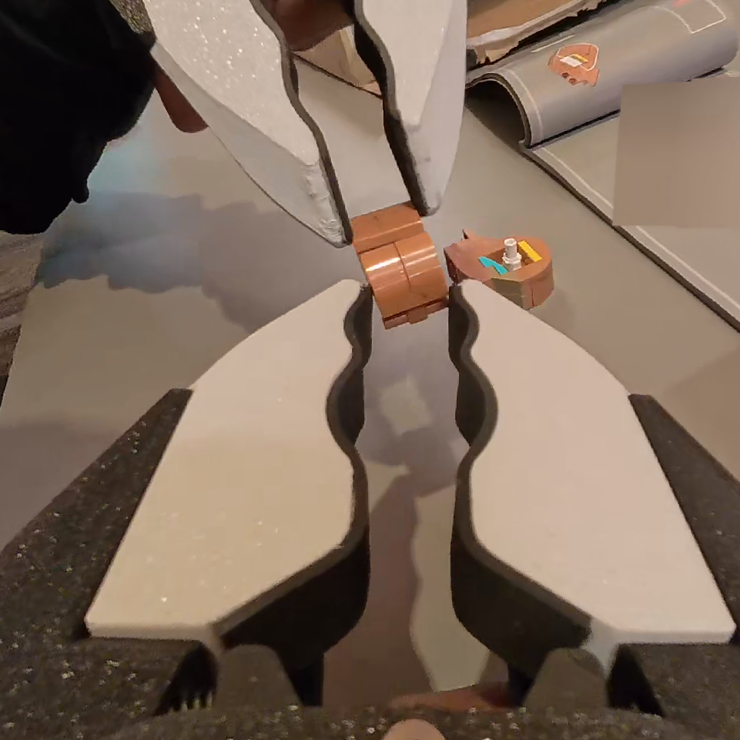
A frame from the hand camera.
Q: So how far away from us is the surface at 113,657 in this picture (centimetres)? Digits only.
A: 6.4
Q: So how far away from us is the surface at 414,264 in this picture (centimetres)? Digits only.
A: 13.4
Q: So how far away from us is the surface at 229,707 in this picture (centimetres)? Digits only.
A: 5.9
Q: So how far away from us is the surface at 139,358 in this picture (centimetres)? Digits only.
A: 31.3
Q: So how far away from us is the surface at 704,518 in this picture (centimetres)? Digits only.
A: 7.4
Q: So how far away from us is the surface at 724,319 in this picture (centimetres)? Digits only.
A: 21.9
